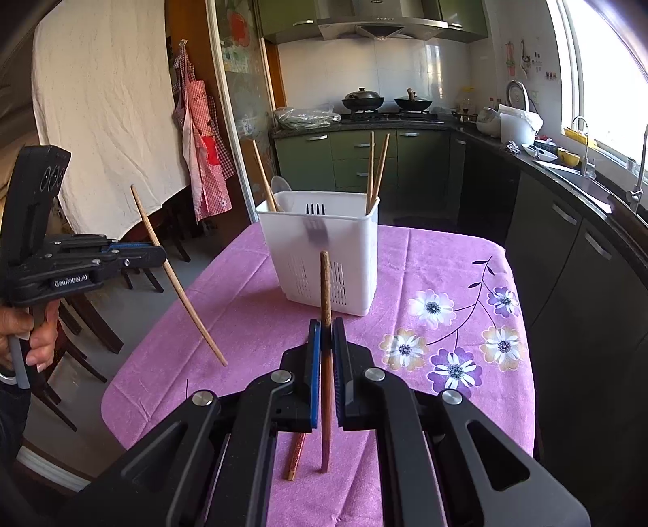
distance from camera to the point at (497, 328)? 0.282 m
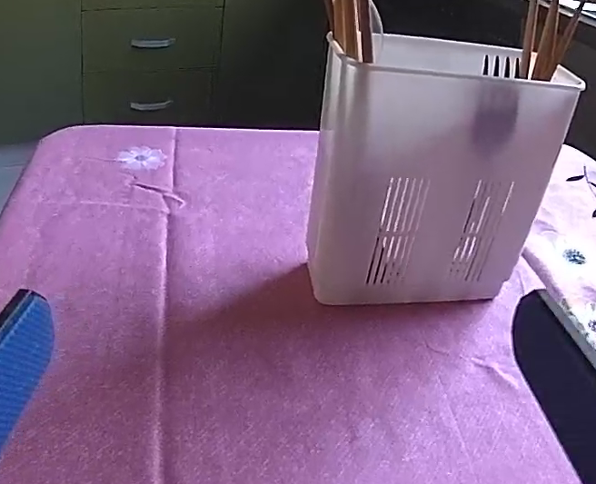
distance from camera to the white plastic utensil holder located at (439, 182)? 0.299 m
